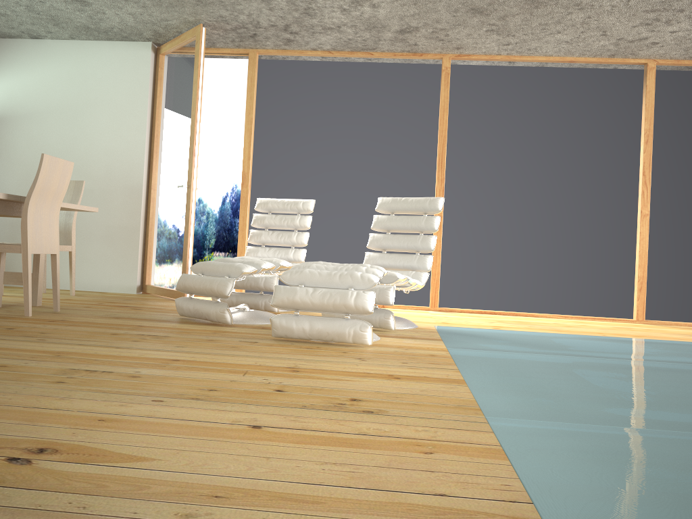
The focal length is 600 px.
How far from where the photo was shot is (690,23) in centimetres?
472

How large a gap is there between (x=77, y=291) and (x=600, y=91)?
17.3ft

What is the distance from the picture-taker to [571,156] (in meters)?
5.61

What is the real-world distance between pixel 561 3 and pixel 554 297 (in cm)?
258

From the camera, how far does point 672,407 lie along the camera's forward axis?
2.16 m

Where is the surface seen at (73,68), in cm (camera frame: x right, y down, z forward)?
(-268, -170, 588)

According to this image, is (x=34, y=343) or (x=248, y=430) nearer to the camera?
(x=248, y=430)

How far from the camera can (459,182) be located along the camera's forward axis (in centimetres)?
569

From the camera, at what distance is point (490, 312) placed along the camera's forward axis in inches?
221

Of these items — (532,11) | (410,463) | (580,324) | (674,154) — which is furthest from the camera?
(674,154)

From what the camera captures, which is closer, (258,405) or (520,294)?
(258,405)

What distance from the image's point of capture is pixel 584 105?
5610 millimetres

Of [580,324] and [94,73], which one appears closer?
[580,324]

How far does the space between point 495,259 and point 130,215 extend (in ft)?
11.5

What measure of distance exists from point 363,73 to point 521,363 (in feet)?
12.1

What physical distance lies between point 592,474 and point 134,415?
1219mm

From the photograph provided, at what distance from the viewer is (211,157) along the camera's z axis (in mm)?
29679

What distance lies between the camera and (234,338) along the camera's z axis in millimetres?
3251

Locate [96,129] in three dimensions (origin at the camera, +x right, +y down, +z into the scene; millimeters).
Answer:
(-2436, -1094, 5845)

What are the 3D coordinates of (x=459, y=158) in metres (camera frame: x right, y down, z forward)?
(1.08, -0.79, 5.70)

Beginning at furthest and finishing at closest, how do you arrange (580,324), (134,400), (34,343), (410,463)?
(580,324) > (34,343) > (134,400) > (410,463)

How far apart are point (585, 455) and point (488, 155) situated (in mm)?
4401

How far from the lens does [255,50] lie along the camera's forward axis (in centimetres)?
586
